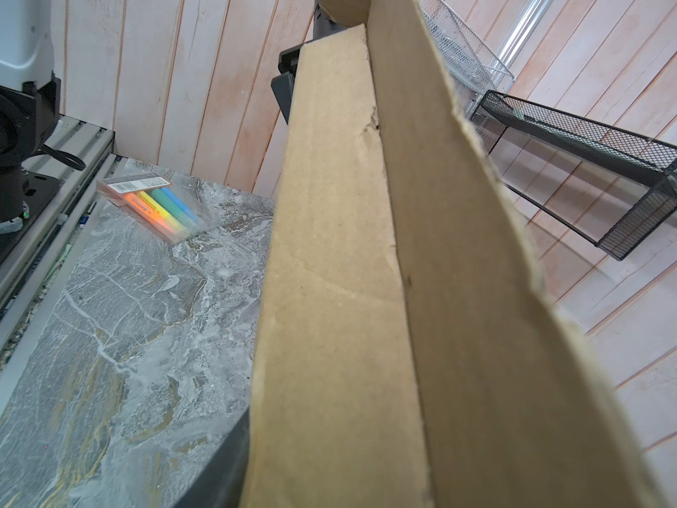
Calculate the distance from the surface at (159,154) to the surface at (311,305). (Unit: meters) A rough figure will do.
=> 0.65 m.
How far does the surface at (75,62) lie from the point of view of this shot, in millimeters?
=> 464 mm.
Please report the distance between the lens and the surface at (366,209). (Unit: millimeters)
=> 98 mm.
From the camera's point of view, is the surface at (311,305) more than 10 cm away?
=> Nope.
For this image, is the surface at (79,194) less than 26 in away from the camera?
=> Yep.
